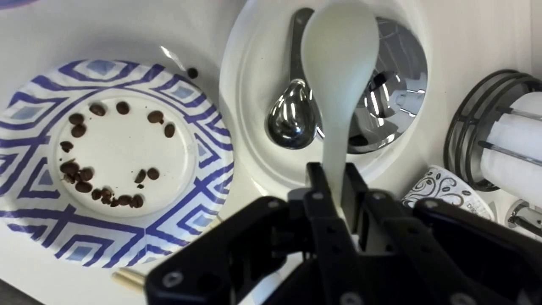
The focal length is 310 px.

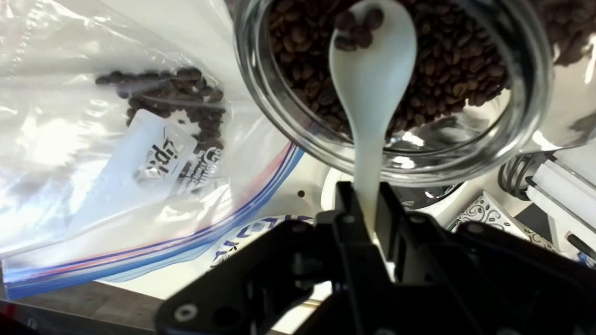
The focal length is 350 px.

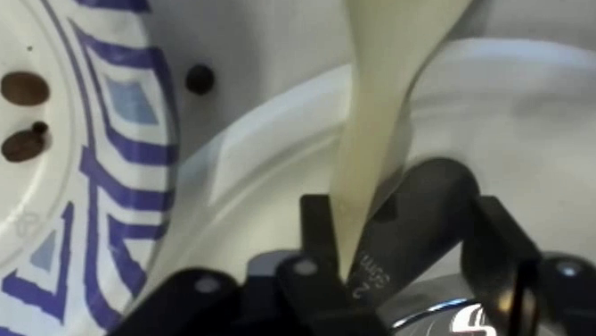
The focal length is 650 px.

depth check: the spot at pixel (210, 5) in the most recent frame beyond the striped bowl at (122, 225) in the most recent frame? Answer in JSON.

{"answer": true}

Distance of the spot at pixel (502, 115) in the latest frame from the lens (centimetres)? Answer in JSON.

{"answer_cm": 17.4}

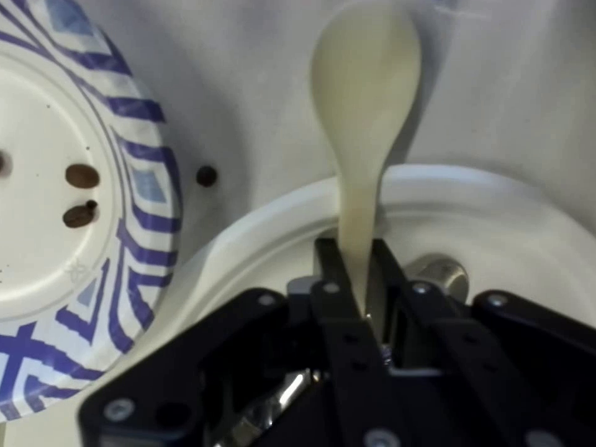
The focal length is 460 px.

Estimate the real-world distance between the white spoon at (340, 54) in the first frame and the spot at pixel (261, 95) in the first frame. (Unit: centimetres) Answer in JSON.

{"answer_cm": 11.6}

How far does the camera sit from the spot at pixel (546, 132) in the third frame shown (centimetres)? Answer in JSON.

{"answer_cm": 18.0}

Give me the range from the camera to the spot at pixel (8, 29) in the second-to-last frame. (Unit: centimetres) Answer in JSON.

{"answer_cm": 15.7}

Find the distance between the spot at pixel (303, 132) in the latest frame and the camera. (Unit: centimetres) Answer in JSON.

{"answer_cm": 16.5}

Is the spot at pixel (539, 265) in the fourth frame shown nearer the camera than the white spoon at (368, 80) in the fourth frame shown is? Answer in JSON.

{"answer": false}

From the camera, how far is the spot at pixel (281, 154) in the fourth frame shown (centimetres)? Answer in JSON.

{"answer_cm": 16.6}

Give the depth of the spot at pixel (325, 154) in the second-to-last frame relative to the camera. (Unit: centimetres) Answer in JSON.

{"answer_cm": 16.8}

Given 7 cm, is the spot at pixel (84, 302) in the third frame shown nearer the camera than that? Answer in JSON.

{"answer": false}

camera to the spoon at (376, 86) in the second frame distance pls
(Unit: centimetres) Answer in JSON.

{"answer_cm": 14.6}

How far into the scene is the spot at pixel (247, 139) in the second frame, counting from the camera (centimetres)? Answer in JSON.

{"answer_cm": 31.1}

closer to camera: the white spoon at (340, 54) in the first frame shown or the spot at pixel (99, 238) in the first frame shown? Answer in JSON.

{"answer": "white spoon at (340, 54) in the first frame shown"}

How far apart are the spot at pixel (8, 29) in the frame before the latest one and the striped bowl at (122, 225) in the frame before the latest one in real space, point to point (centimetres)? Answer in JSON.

{"answer_cm": 5.8}

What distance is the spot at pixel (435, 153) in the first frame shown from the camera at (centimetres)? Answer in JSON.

{"answer_cm": 38.3}

